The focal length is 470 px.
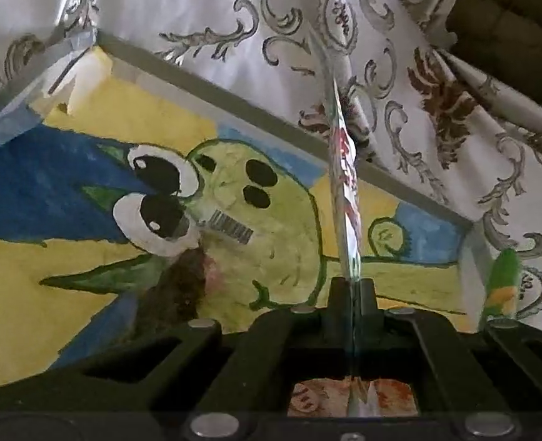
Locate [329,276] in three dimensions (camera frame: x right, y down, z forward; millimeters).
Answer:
(37, 36, 295)

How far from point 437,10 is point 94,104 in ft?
1.95

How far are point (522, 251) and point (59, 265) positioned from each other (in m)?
0.37

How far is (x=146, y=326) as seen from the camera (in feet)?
0.69

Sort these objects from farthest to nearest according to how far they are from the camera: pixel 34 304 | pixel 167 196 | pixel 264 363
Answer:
1. pixel 167 196
2. pixel 34 304
3. pixel 264 363

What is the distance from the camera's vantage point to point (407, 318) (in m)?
0.10

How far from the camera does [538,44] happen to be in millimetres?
514

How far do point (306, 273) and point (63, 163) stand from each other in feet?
0.52

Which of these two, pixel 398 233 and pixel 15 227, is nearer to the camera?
pixel 15 227

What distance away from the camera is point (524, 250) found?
1.235 feet

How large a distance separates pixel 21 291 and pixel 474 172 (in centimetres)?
43.7

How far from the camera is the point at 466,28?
23.67 inches

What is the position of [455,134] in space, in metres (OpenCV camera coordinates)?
(0.211, -0.098, 0.503)

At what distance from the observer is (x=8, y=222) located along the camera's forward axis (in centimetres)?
20.7

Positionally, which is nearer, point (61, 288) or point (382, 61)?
point (61, 288)

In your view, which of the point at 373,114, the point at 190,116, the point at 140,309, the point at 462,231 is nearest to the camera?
the point at 140,309

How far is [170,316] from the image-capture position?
219 millimetres

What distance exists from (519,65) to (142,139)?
499mm

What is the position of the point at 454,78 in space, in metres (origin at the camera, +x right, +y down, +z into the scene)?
(0.229, -0.178, 0.537)

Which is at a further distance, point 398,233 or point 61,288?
point 398,233

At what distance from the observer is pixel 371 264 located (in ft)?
1.05

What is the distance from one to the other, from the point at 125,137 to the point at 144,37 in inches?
3.51

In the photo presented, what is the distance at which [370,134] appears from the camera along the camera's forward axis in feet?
1.23
